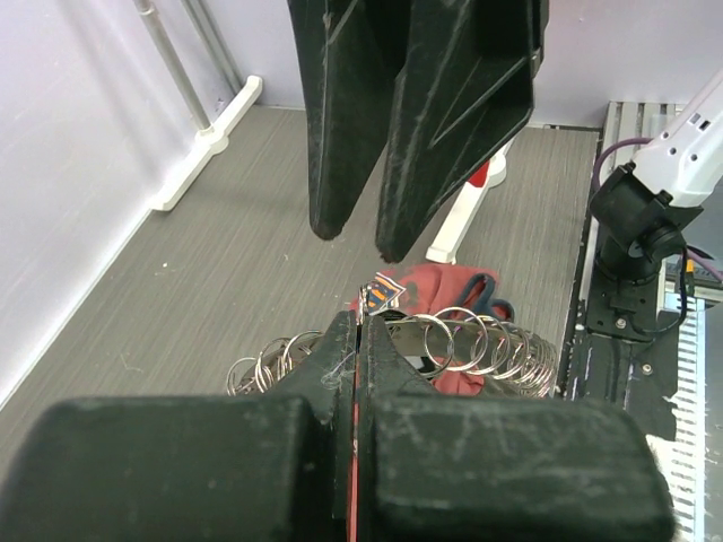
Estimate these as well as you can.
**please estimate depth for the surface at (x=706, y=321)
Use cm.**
48.1

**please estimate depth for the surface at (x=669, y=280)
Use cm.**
51.5

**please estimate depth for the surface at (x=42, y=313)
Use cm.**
68.0

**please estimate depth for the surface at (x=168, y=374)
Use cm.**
59.8

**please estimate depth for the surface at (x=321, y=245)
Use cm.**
66.3

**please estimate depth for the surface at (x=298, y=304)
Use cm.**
61.4

